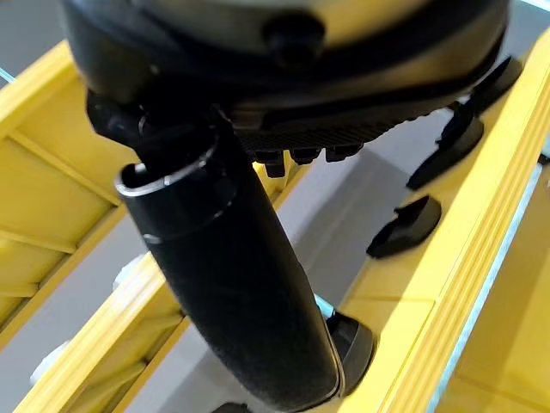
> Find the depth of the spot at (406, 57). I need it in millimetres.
Roughly 48 millimetres.
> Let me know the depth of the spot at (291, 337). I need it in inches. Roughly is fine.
It's roughly 3 inches from the lens.
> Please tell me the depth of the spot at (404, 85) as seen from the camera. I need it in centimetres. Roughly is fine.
I'd say 5 centimetres.
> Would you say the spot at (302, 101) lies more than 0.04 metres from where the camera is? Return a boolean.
True
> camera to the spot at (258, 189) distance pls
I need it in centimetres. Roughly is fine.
6 centimetres, roughly.
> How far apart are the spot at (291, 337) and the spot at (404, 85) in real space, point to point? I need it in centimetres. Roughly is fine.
About 7 centimetres.
